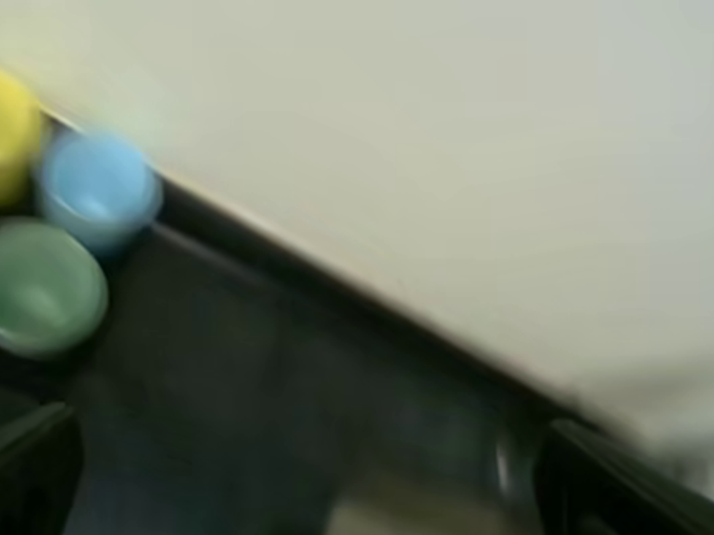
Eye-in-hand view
Starting from the middle of the photo, should the arm slide right or left to touch the blue cup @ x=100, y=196?
Left
Splitting the image down the middle and listing items per half, on which half's list, left or right, does the blue cup appear?
Left
